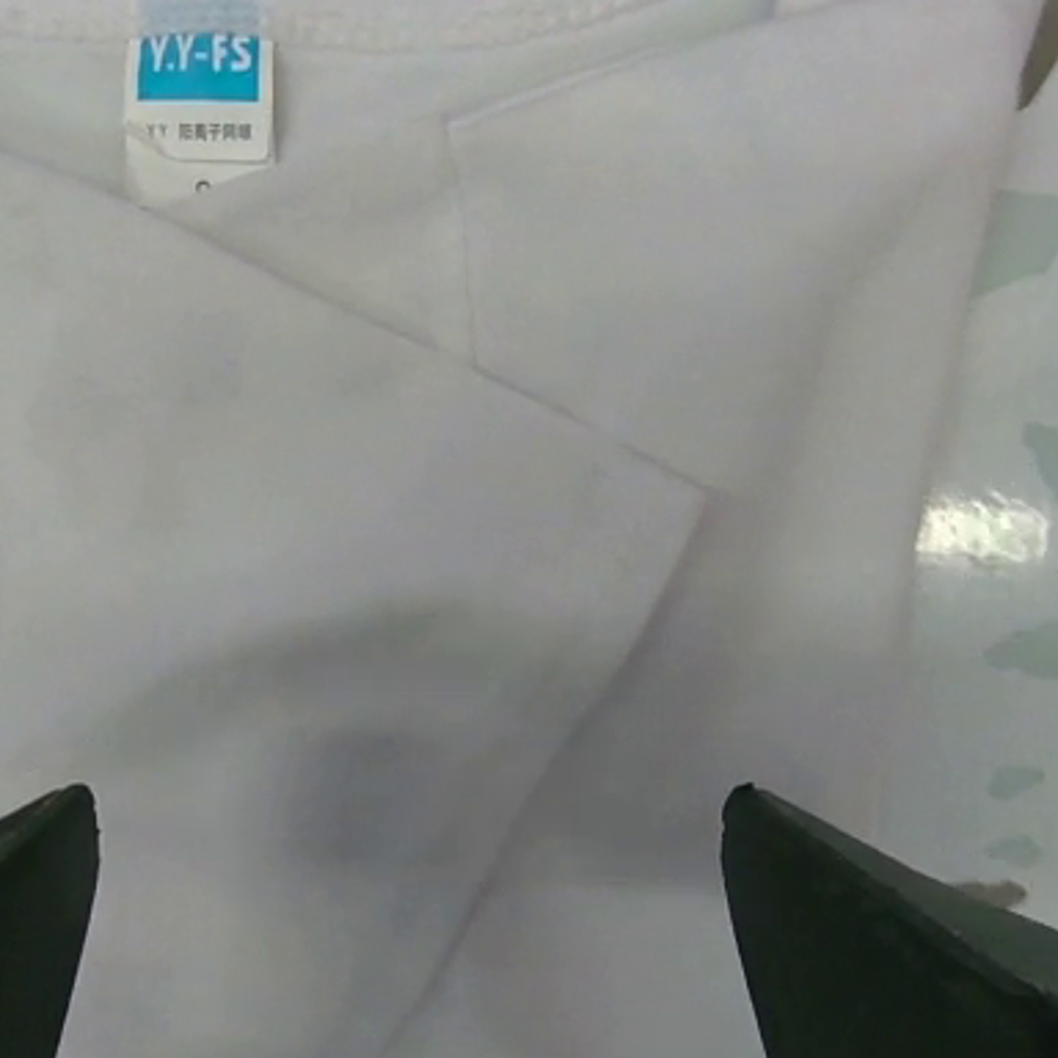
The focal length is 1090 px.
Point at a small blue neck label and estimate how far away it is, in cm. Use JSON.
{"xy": [183, 67], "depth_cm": 17.6}
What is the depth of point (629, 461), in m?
0.18
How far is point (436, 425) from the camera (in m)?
0.18
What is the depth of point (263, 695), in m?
0.19
